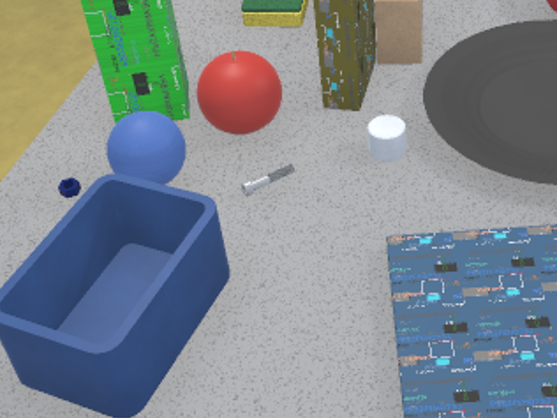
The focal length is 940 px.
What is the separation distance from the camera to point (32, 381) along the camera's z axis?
0.674m

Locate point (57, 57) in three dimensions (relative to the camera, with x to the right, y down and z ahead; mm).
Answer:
(-505, -347, 2178)

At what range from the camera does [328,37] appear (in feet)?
2.701

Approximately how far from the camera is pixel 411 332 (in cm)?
66.3

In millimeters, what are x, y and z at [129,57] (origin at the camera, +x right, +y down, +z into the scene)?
(-131, -134, 838)

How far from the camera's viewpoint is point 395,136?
798 millimetres

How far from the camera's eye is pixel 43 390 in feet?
2.220

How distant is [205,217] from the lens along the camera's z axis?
0.685 meters

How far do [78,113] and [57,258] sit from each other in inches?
10.12

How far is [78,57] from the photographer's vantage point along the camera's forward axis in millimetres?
2169

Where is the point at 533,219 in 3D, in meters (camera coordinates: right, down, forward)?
(0.204, 0.009, 0.748)

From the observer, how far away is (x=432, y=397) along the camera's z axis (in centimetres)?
62.2

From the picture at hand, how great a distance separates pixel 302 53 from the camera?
3.117ft
